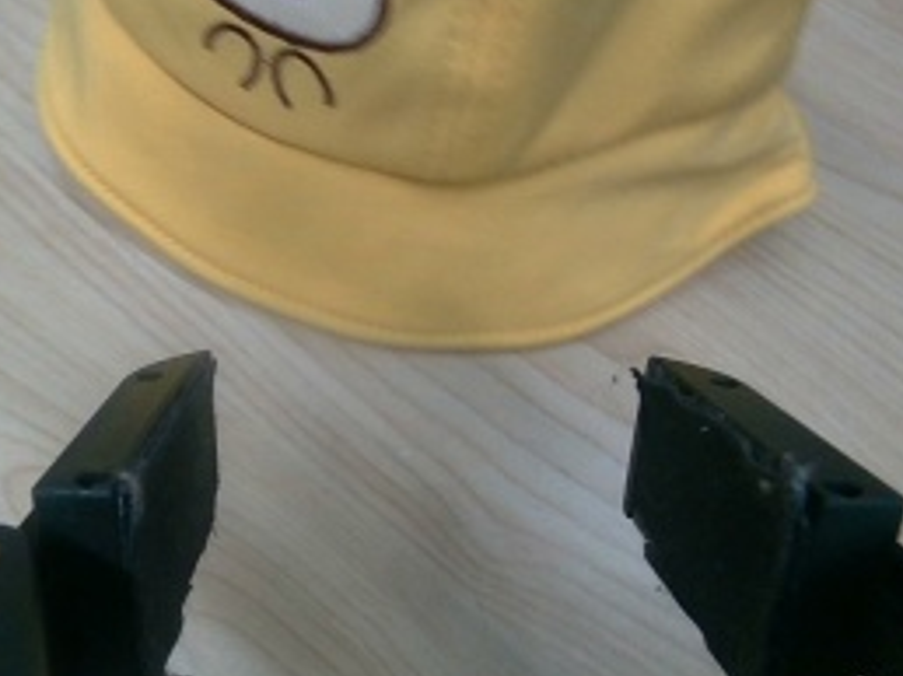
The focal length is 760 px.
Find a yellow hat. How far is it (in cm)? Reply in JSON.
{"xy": [446, 148], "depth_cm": 15.5}
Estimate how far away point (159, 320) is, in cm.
19.0
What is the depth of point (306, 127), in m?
0.16
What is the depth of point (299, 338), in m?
0.19
